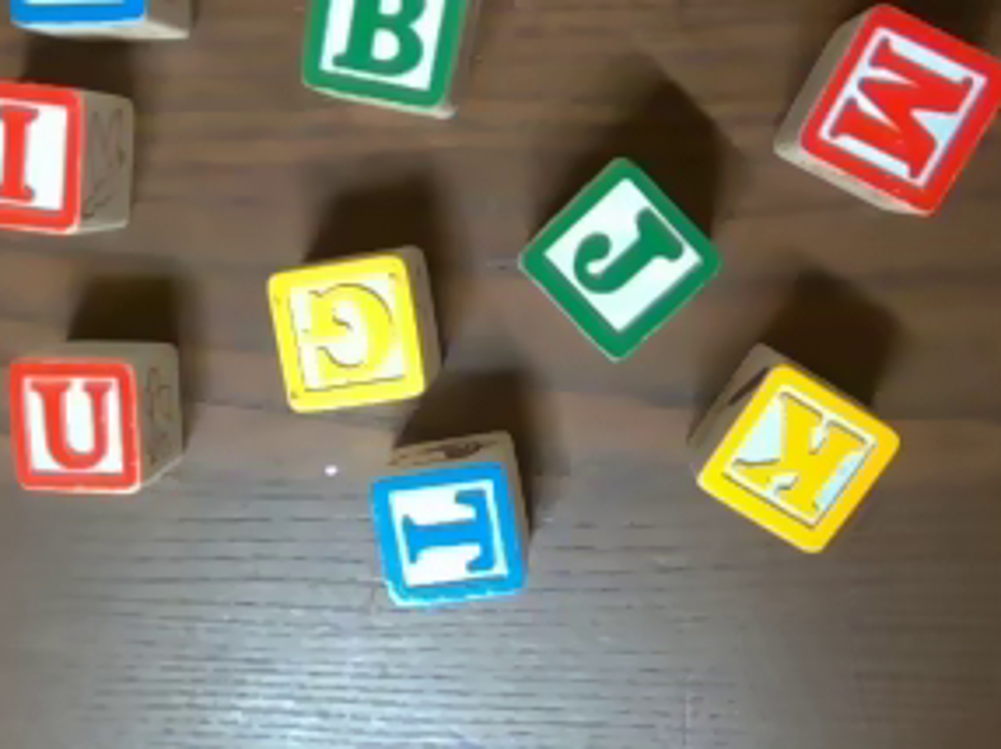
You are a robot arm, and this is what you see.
Which side of the green-faced cube at x=617, y=257 needs a block so the yellow block at x=803, y=456 can't slide sideways into it, right or left, from the camera's view?
A) left
B) right
Answer: B)
If the green-faced cube at x=617, y=257 and the yellow block at x=803, y=456 swapped places, which one would move leftward in the picture, the green-faced cube at x=617, y=257 or the yellow block at x=803, y=456?
A) the yellow block
B) the green-faced cube
Answer: A)
